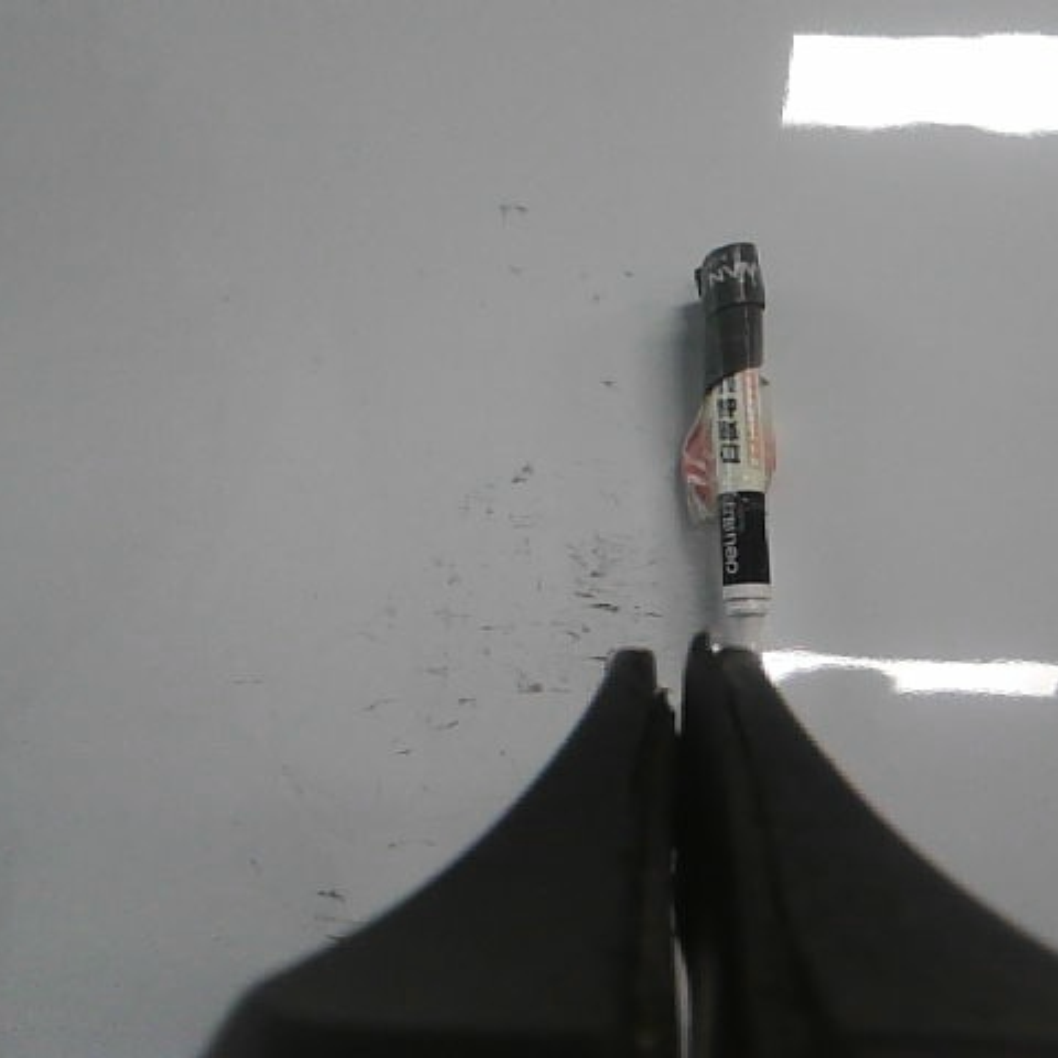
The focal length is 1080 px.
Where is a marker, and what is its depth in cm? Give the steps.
Position in the image: (728, 435)
Edge pixels: (686, 446), (772, 446)
Span in pixels = 772 - 686 = 86 px
True span: about 2.8 cm
Distance from the camera = focal length * true span / span in pixels = 1080 * 2.8 / 86 = 35.2 cm
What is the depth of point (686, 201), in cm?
36.9
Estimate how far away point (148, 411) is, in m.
0.345
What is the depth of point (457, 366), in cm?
35.3
